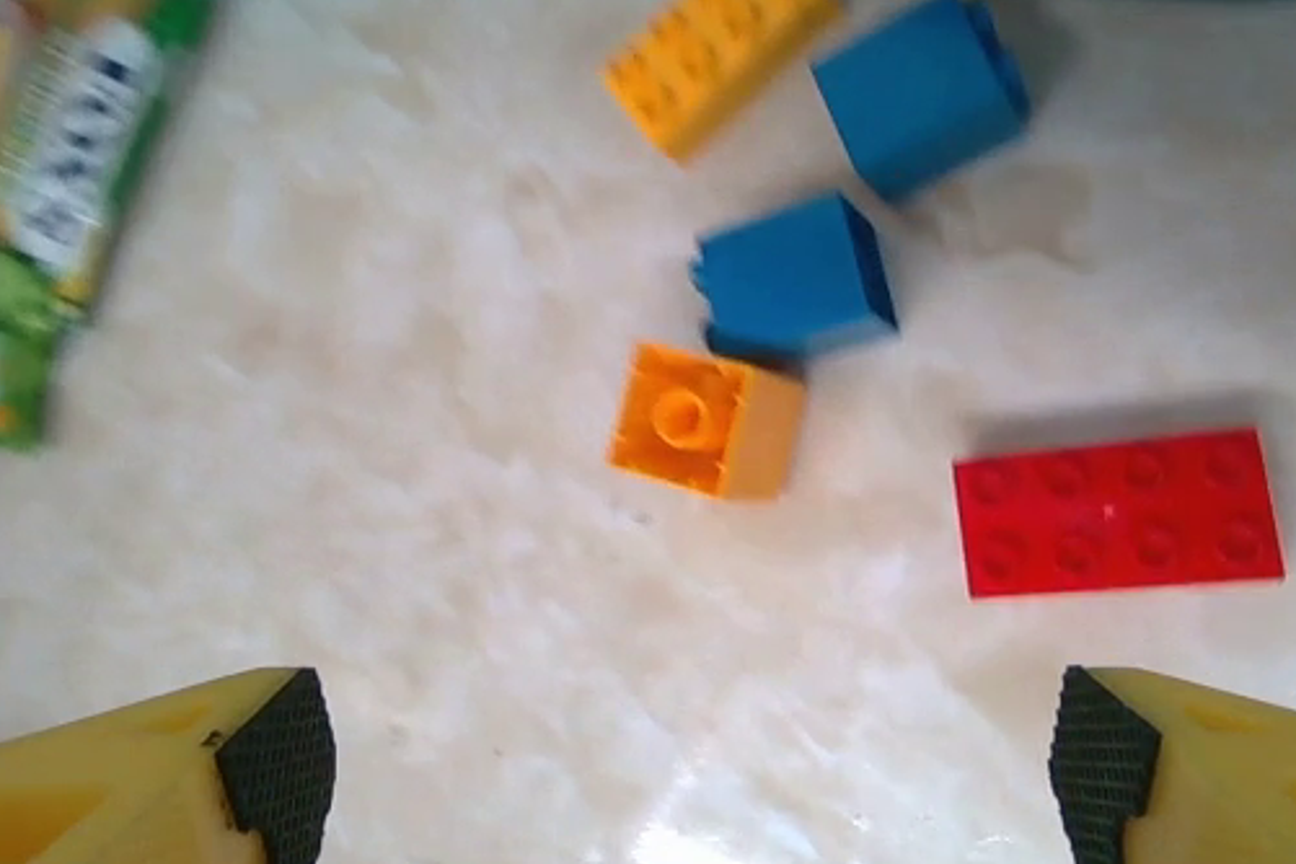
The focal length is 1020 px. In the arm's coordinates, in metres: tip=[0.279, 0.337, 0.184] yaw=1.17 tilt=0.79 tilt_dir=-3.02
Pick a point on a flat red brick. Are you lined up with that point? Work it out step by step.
Flat red brick: pixel (1118, 510)
Where the gripper would land if lowered vertically: (1008, 617)
Gap right in the picture ≈ 0.028 m
Gap up in the picture ≈ 0.025 m
Picture right, in the arm's axes = (cos(yaw), sin(yaw)) = (cos(1.17), sin(1.17)) = (0.390, 0.921)
Picture up, in the arm's axes = (-sin(yaw), cos(yaw)) = (-0.921, 0.390)
Move = gap right × picture right + gap up × picture up = 0.028 × (0.390, 0.921) + 0.025 × (-0.921, 0.390) = (-0.012, 0.036) m
Target = tip + move = (0.279, 0.337) + (-0.012, 0.036) = (0.267, 0.373) m
Distance to move = √((-0.012)² + 0.036²) = 0.038 m
Lined up (within 0.02 m)? 0.038 ≥ 0.02, so no
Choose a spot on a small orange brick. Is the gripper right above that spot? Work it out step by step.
Small orange brick: pixel (707, 420)
Where the gripper would land if lowered vertically: (1008, 617)
Gap right in the picture ≈ -0.058 m
Gap up in the picture ≈ 0.046 m
Picture right, in the arm's axes = (cos(yaw), sin(yaw)) = (cos(1.17), sin(1.17)) = (0.390, 0.921)
Picture up, in the arm's axes = (-sin(yaw), cos(yaw)) = (-0.921, 0.390)
Move = gap right × picture right + gap up × picture up = -0.058 × (0.390, 0.921) + 0.046 × (-0.921, 0.390) = (-0.065, -0.035) m
Target = tip + move = (0.279, 0.337) + (-0.065, -0.035) = (0.214, 0.302) m
Distance to move = √((-0.065)² + (-0.035)²) = 0.074 m
Lined up (within 0.02 m)? 0.074 ≥ 0.02, so no
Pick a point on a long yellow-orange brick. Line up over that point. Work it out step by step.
Long yellow-orange brick: pixel (723, 34)
Where the gripper would land if lowered vertically: (1008, 617)
Gap right in the picture ≈ -0.061 m
Gap up in the picture ≈ 0.153 m
Picture right, in the arm's axes = (cos(yaw), sin(yaw)) = (cos(1.17), sin(1.17)) = (0.390, 0.921)
Picture up, in the arm's axes = (-sin(yaw), cos(yaw)) = (-0.921, 0.390)
Move = gap right × picture right + gap up × picture up = -0.061 × (0.390, 0.921) + 0.153 × (-0.921, 0.390) = (-0.165, 0.003) m
Target = tip + move = (0.279, 0.337) + (-0.165, 0.003) = (0.114, 0.340) m
Distance to move = √((-0.165)² + 0.003²) = 0.165 m
Lined up before moving (within 0.02 m)? 0.165 ≥ 0.02, so no
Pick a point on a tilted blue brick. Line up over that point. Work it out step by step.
Tilted blue brick: pixel (922, 91)
Where the gripper would land if lowered vertically: (1008, 617)
Gap right in the picture ≈ -0.006 m
Gap up in the picture ≈ 0.121 m
Picture right, in the arm's axes = (cos(yaw), sin(yaw)) = (cos(1.17), sin(1.17)) = (0.390, 0.921)
Picture up, in the arm's axes = (-sin(yaw), cos(yaw)) = (-0.921, 0.390)
Move = gap right × picture right + gap up × picture up = -0.006 × (0.390, 0.921) + 0.121 × (-0.921, 0.390) = (-0.114, 0.042) m
Target = tip + move = (0.279, 0.337) + (-0.114, 0.042) = (0.165, 0.379) m
Distance to move = √((-0.114)² + 0.042²) = 0.121 m
Lined up before moving (within 0.02 m)? 0.121 ≥ 0.02, so no
